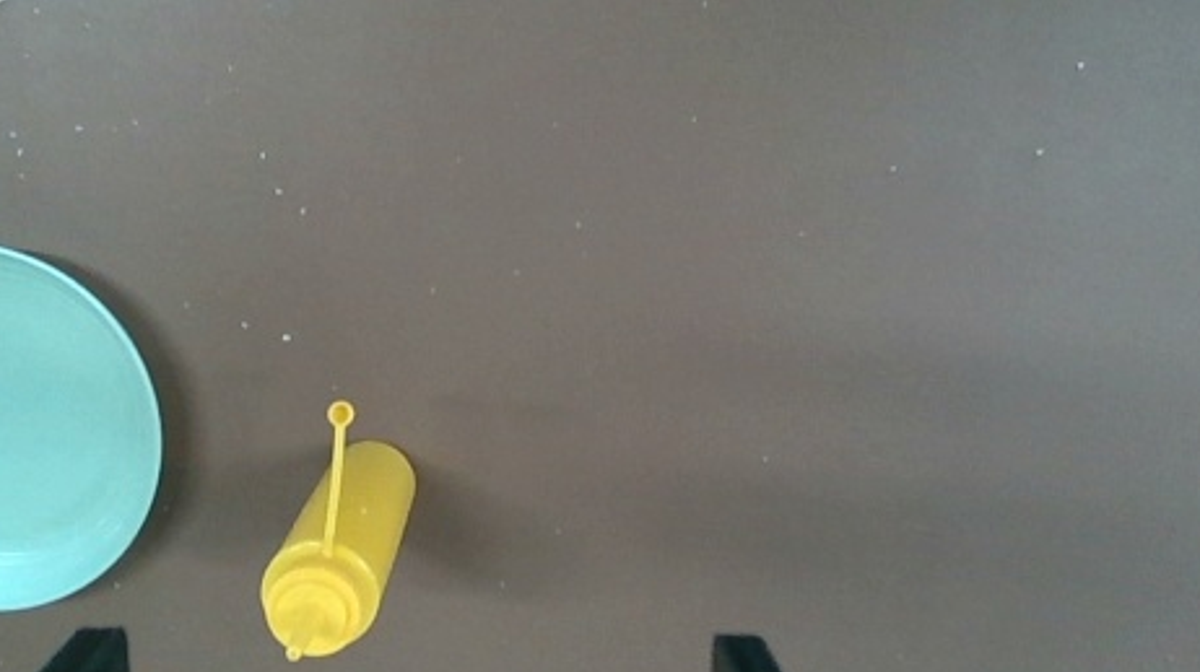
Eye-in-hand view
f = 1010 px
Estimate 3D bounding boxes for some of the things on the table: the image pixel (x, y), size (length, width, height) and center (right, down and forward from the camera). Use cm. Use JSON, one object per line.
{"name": "yellow squeeze bottle", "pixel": [323, 590], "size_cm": [6.7, 4.5, 15.1], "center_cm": [-11.2, 7.9, 45.9]}

